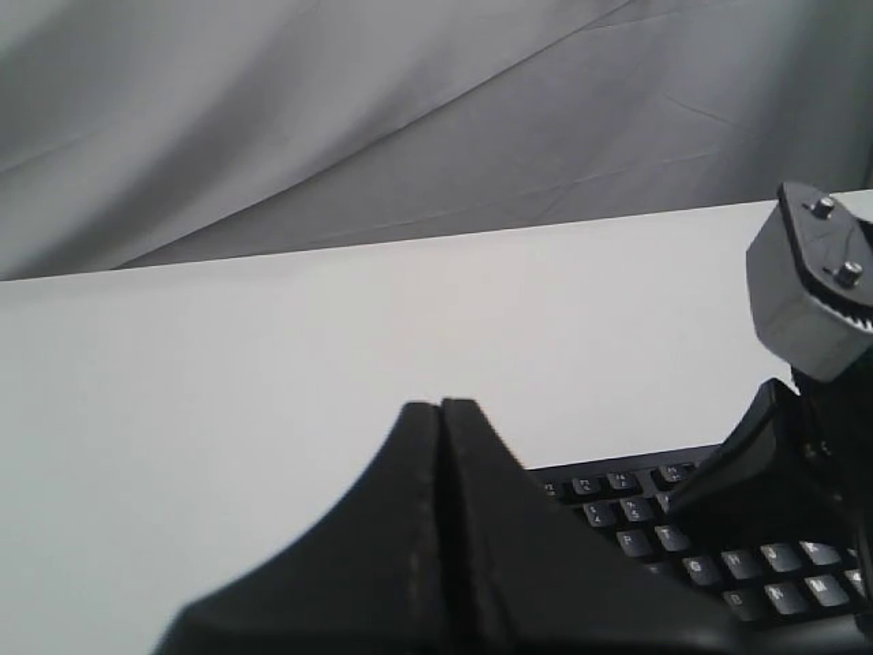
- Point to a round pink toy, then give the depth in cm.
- I'd need a view that shows the round pink toy, and this one doesn't.
